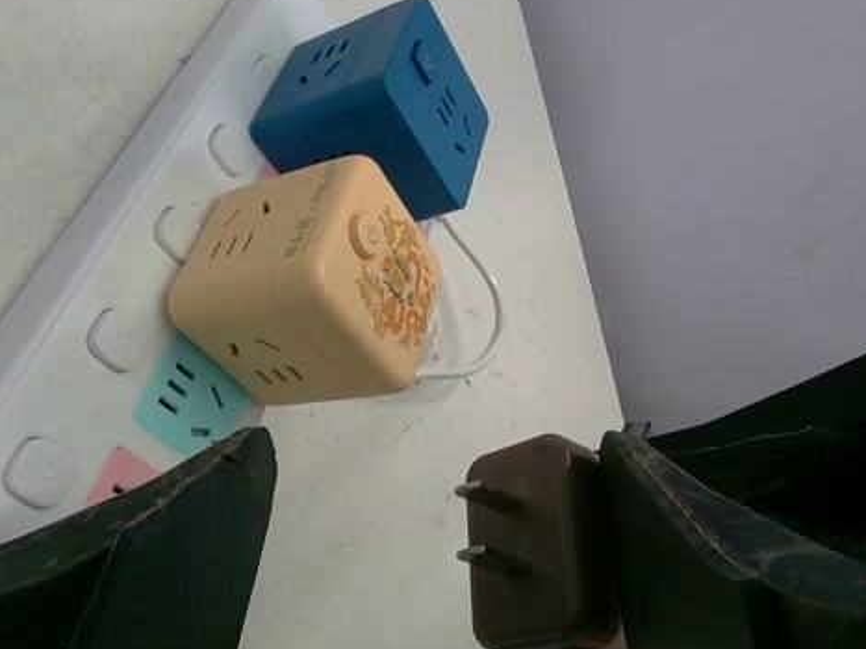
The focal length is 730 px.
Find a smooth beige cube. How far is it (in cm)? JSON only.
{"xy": [306, 288], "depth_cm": 19.1}
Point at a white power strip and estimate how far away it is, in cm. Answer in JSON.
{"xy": [34, 436], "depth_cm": 17.8}
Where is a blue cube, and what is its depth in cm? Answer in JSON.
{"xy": [381, 88], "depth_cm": 23.2}
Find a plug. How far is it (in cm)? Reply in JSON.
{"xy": [536, 553], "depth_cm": 14.2}
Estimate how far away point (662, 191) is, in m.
0.66
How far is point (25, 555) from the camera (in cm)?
8.3
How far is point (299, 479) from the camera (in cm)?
30.2
